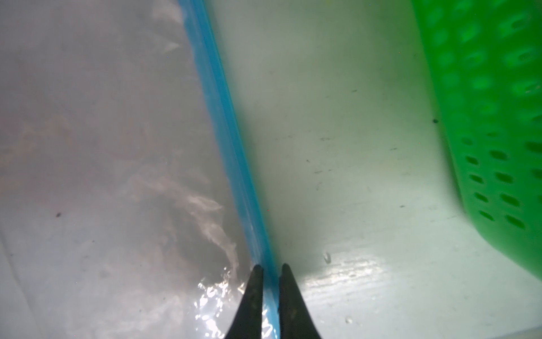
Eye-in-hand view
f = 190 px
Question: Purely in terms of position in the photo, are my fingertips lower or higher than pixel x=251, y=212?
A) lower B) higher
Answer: A

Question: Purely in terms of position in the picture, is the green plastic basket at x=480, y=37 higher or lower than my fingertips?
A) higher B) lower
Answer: A

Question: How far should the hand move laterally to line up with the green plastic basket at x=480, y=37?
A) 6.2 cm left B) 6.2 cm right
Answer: B

